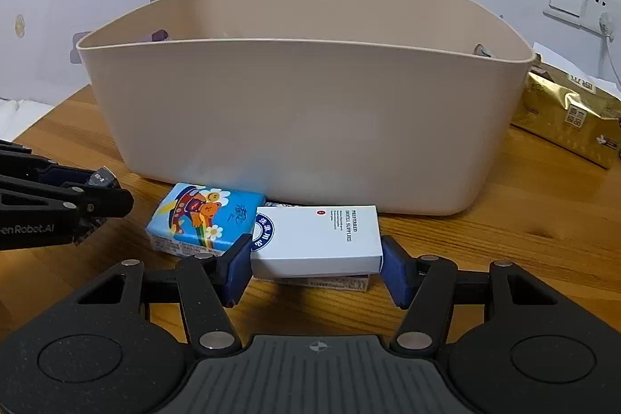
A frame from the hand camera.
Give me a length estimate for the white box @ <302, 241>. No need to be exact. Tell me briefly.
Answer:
I'd guess 51 mm.
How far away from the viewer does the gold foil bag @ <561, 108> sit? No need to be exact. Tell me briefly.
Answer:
It's roughly 260 mm from the lens.
